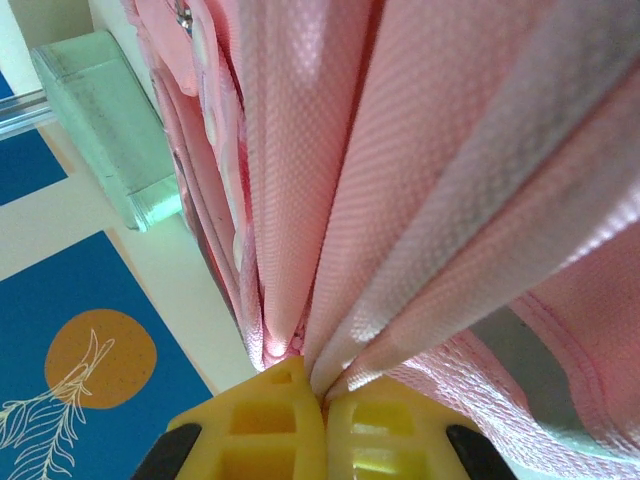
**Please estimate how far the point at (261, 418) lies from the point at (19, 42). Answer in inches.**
28.2 inches.

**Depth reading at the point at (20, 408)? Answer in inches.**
23.3 inches.

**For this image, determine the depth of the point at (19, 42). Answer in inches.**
22.0 inches.

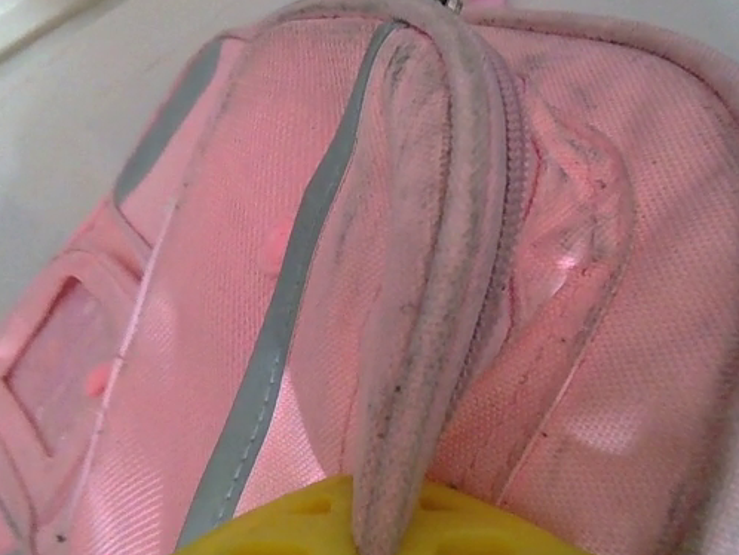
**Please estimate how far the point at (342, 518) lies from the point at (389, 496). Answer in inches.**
0.3 inches.

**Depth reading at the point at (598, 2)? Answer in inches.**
14.1 inches.

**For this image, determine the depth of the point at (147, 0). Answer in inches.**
17.8 inches.

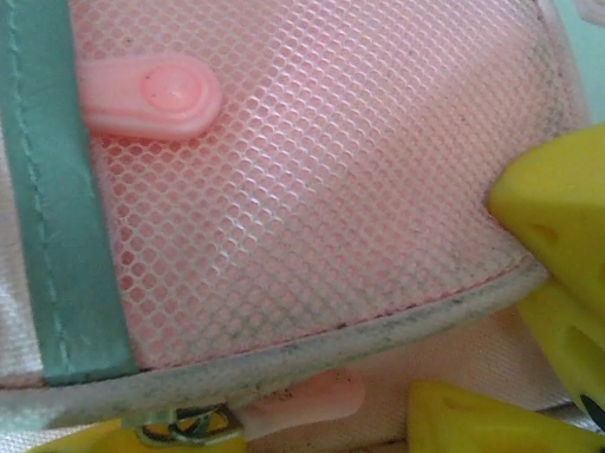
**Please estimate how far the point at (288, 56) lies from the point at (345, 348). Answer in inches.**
1.7 inches.

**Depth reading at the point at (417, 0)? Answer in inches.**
3.2 inches.

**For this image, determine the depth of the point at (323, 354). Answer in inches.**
2.5 inches.

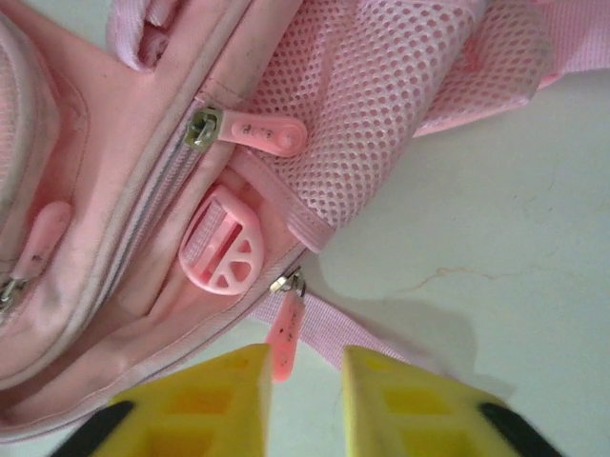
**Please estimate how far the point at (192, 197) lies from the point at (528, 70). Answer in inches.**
4.8 inches.

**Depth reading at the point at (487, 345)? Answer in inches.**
6.4 inches.

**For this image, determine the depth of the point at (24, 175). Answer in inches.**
5.0 inches.

